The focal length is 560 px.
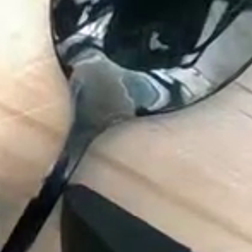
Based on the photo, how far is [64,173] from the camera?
0.111m

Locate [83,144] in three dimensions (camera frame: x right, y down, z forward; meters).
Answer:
(-0.009, 0.004, 0.110)

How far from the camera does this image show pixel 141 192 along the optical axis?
0.371ft

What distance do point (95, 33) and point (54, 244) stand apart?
0.138ft

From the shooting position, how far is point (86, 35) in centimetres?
10.3

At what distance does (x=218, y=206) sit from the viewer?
11.5cm

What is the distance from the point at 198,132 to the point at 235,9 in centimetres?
2.5

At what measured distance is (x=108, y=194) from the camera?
113 mm

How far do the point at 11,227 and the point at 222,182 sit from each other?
0.136ft

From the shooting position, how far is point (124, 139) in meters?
0.113

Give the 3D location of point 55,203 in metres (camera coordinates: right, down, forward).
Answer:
(-0.014, 0.015, 0.112)

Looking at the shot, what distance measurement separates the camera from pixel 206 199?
11.4cm

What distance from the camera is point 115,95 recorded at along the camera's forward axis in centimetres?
10.5

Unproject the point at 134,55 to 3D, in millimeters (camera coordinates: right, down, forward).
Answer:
(1, -13, 103)

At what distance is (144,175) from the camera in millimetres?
113
